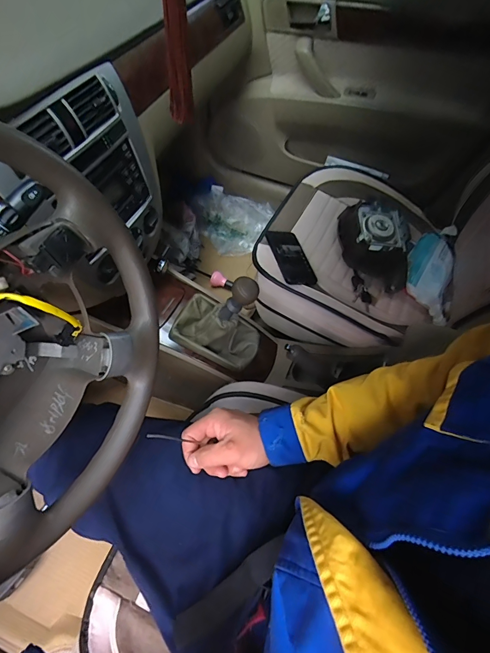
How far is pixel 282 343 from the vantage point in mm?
853

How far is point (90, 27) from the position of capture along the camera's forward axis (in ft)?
1.966

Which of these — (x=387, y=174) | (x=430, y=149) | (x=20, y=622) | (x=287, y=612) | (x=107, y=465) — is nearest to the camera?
(x=287, y=612)

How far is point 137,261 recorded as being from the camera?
39.2cm

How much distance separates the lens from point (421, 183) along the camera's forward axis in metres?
1.119

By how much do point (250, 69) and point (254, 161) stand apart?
24.8 cm

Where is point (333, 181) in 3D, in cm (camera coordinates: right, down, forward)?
(23.7, -39.0, 98.5)

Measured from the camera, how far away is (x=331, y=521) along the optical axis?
25.9 centimetres

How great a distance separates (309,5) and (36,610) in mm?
1443

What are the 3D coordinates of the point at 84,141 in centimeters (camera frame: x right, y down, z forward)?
(-23.4, -26.9, 53.6)

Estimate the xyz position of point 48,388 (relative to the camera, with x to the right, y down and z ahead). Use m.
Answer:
(-0.214, 0.067, 0.402)

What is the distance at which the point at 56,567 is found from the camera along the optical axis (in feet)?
2.460

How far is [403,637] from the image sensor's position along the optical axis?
185mm

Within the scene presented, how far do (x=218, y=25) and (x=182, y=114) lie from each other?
0.632 m

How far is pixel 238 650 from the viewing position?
1.230ft

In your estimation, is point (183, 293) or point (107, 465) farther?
point (183, 293)

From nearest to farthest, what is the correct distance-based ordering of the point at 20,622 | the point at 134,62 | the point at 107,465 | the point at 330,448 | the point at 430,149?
1. the point at 107,465
2. the point at 330,448
3. the point at 134,62
4. the point at 20,622
5. the point at 430,149

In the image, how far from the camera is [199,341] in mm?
775

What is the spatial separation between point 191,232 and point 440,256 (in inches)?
28.43

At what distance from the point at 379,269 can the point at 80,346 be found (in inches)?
27.96

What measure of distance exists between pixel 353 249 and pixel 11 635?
1022 mm

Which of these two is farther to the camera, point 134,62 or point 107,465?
point 134,62

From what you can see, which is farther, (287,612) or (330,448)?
(330,448)
